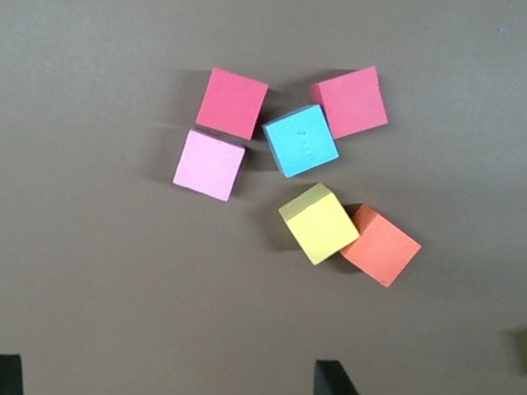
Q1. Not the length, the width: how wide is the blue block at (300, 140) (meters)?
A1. approximately 0.062 meters

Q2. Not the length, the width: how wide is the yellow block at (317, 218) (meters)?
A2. approximately 0.058 meters

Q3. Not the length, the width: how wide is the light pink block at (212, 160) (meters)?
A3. approximately 0.061 meters

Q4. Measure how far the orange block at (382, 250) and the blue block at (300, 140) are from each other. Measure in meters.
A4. approximately 0.152 meters

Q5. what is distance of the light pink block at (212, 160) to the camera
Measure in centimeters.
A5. approximately 52.6 centimeters

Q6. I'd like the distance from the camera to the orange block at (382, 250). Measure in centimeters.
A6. approximately 54.0 centimeters

